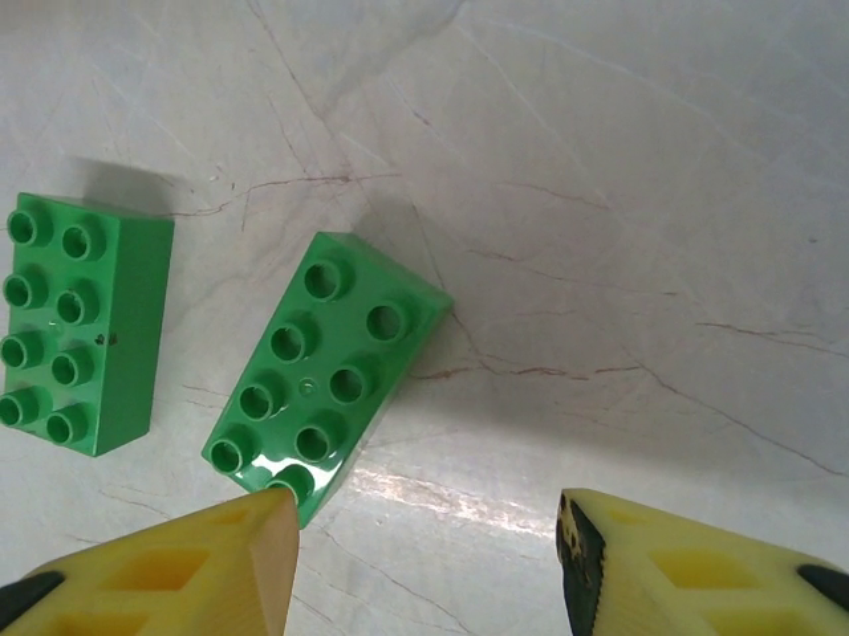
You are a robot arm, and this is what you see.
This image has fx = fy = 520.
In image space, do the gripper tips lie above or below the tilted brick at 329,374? The gripper tips appear below the tilted brick at 329,374 in the photo.
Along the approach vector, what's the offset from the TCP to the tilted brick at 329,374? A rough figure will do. About 3 cm.
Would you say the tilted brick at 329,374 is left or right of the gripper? For the tilted brick at 329,374, it's left.
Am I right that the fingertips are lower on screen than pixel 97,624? No.
